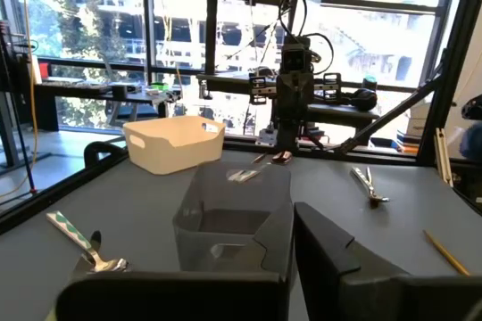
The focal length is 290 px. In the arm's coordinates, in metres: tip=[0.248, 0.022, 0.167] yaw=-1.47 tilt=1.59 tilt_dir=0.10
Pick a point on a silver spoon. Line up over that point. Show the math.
Silver spoon: at (117, 264)
Spot straight below the gripper: below the picture
Error right in the picture ≈ -0.157 m
Error up in the picture ≈ 0.169 m
Picture right, in the arm's axes = (cos(yaw), sin(yaw)) = (cos(-1.47), sin(-1.47)) = (0.101, -0.995)
Picture up, in the arm's axes = (-sin(yaw), cos(yaw)) = (0.995, 0.101)
Move = error right × picture right + error up × picture up = -0.157 × (0.101, -0.995) + 0.169 × (0.995, 0.101) = (0.152, 0.173) m
New position = tip + move = (0.248, 0.022) + (0.152, 0.173) = (0.400, 0.195) m
Distance to move = √(0.152² + 0.173²) = 0.230 m
Lined up to begin with (within 0.02 m)? 0.230 ≥ 0.02, so no
